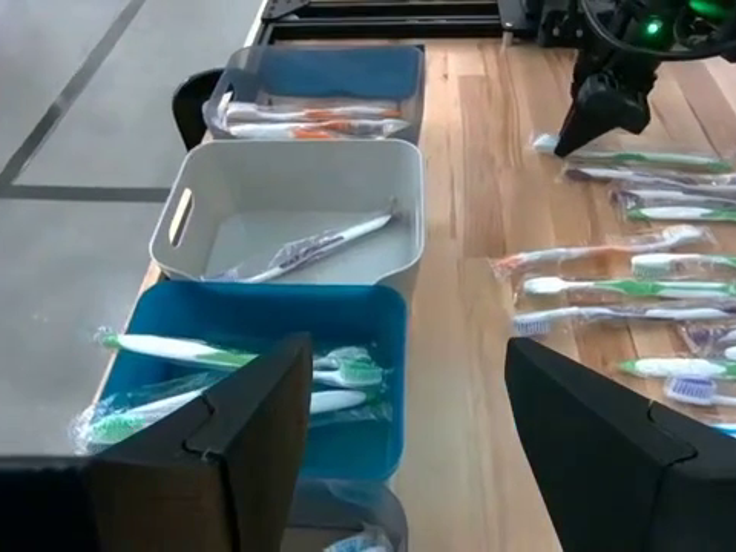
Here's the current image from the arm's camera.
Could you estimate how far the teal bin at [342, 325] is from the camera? 0.361 meters.
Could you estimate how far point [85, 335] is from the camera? 1.442 meters.
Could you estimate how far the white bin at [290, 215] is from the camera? 0.472 meters.
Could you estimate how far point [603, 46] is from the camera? 0.423 meters.
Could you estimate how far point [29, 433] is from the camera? 1.265 meters.
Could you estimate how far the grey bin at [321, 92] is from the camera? 0.594 meters.
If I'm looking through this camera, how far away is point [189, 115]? 0.573 meters.
